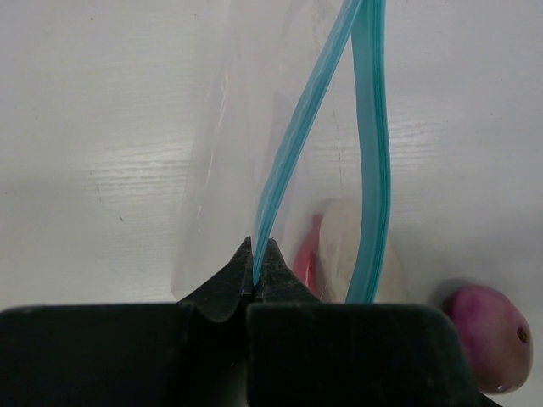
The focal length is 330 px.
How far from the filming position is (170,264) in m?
0.270

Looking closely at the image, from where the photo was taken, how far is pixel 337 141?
0.874 ft

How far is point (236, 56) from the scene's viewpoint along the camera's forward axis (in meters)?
0.255

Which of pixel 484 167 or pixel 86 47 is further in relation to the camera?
pixel 484 167

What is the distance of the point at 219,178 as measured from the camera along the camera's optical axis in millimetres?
265

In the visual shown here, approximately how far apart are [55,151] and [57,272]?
9.7 centimetres

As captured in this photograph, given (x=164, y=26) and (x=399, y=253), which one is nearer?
(x=164, y=26)

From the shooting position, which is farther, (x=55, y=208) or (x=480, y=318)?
(x=55, y=208)

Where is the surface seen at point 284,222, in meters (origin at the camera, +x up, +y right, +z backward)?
(-0.012, 0.009, -0.271)

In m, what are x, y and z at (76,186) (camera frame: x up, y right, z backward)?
(0.017, -0.155, -0.259)

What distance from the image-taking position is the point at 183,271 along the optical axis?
0.271 meters

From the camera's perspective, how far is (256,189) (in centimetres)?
26.7

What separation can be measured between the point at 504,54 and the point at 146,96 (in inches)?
11.32

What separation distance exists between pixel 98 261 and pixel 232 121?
0.510 feet

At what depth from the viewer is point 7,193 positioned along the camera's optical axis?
256mm

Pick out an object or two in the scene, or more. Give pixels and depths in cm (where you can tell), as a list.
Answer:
- zipper [371,153]
- chili [307,253]: 26.7 cm

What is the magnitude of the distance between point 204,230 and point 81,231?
97mm

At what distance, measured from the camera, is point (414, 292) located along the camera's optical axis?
0.931 feet
